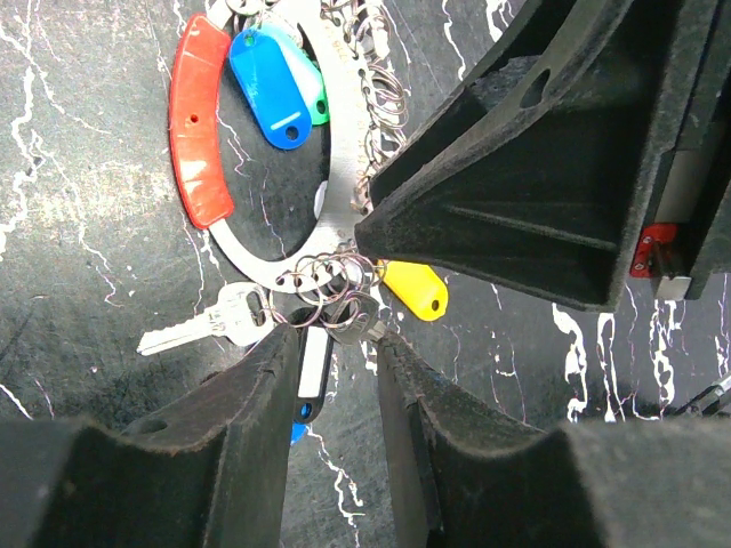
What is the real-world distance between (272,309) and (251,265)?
2.1 centimetres

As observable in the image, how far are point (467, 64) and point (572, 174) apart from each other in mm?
172

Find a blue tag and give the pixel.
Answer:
[298,433]

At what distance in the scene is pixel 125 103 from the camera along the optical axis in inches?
6.93

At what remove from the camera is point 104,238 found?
17.1 centimetres

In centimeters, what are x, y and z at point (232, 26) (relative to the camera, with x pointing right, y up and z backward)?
(-5.5, 10.1, -20.0)

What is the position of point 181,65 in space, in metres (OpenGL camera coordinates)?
(-0.070, 0.079, -0.183)

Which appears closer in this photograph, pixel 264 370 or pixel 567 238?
pixel 264 370

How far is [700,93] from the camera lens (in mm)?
93

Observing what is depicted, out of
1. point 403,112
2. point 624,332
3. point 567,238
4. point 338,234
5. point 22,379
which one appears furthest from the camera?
point 624,332

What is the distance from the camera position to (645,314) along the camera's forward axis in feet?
1.21

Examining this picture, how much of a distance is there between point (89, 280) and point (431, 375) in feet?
0.42

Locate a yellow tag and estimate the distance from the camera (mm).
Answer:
(416, 287), 239 mm

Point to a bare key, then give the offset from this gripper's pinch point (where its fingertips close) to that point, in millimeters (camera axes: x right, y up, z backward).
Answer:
[206,325], offset (-53, -1, -41)

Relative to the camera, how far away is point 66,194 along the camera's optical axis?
0.17 metres

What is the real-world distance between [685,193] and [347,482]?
17.7cm

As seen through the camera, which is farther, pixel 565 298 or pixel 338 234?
pixel 338 234

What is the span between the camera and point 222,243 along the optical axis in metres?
0.19

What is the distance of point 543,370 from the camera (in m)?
0.30

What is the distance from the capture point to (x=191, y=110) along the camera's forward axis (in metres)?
0.18
